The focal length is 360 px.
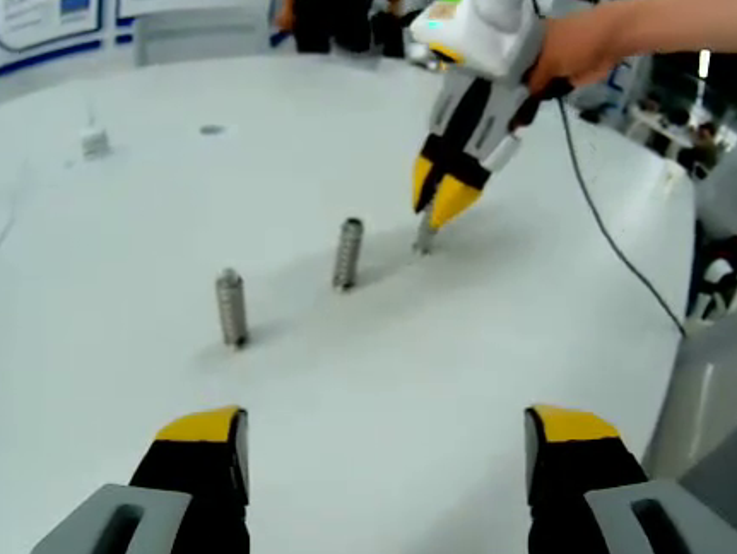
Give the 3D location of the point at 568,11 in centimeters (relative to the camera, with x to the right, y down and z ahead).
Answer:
(147.8, -192.6, 183.3)

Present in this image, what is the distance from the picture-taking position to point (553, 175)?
557 mm

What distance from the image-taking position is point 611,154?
830 millimetres

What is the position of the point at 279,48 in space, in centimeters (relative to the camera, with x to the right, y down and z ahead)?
(-58.9, -144.9, 195.0)

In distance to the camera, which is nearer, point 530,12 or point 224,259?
point 530,12

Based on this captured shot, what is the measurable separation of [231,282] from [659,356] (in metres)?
0.371

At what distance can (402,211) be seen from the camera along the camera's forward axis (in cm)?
36.9

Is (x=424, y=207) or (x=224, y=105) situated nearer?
(x=424, y=207)

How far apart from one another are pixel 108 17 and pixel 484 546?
2.258 metres

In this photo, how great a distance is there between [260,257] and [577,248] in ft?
1.146

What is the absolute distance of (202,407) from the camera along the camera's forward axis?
182 mm

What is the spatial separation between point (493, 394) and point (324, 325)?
12.2cm

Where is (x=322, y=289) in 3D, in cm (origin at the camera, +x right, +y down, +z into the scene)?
(-3.4, 1.0, 26.8)

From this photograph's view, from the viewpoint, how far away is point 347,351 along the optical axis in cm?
23.2

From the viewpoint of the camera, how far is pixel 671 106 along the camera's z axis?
140.51 inches

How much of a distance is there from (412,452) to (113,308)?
0.219m

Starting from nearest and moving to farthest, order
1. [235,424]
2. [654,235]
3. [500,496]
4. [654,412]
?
1. [235,424]
2. [500,496]
3. [654,412]
4. [654,235]

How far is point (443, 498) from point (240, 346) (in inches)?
5.94

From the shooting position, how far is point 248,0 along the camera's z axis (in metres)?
1.584

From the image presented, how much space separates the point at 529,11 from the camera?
0.171 meters

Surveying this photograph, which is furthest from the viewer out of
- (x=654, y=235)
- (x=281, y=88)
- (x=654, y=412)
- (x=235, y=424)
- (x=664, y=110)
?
(x=664, y=110)

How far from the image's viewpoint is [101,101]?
0.494m

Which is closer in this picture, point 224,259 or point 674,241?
point 224,259
